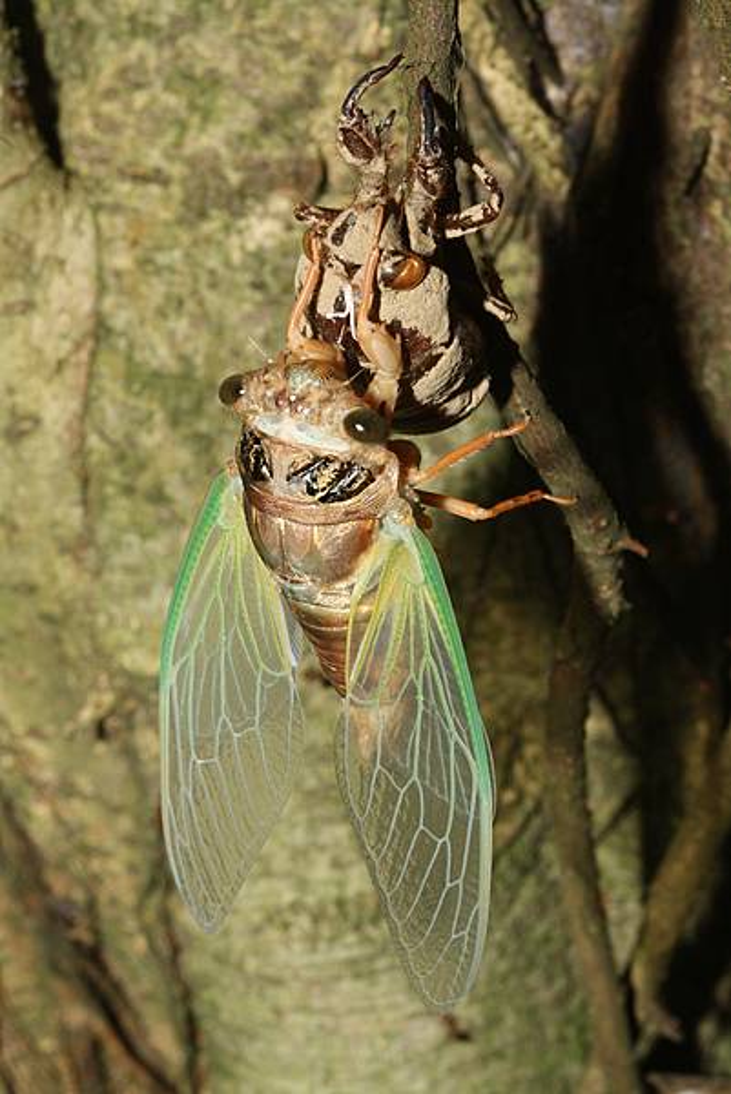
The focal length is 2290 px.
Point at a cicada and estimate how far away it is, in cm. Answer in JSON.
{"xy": [363, 637], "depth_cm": 18.1}
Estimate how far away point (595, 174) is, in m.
0.195
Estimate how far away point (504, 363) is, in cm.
16.0
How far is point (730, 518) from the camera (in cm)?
21.3
